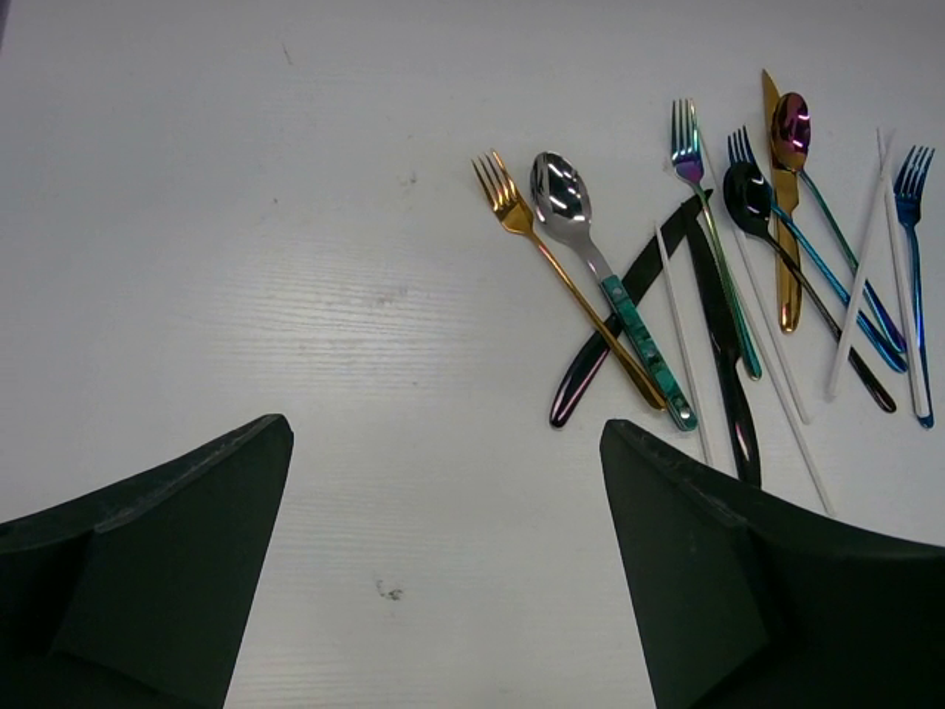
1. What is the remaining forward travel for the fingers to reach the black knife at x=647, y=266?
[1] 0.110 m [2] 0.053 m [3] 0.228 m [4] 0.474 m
3
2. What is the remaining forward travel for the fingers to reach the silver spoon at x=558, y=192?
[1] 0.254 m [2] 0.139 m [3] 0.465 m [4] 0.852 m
1
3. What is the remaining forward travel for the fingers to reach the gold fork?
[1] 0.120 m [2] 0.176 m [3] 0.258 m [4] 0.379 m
3
